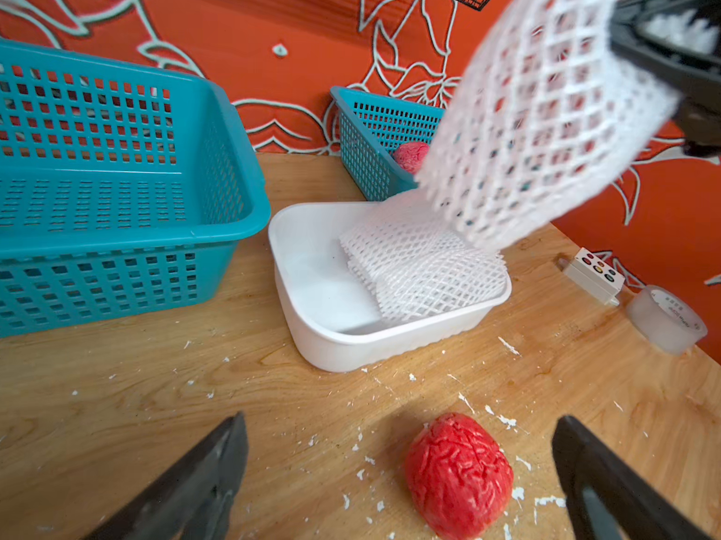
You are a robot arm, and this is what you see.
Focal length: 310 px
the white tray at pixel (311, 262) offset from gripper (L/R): left 4.0 inches
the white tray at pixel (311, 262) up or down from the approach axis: down
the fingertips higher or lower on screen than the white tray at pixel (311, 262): lower
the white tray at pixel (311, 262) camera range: 13.7 inches
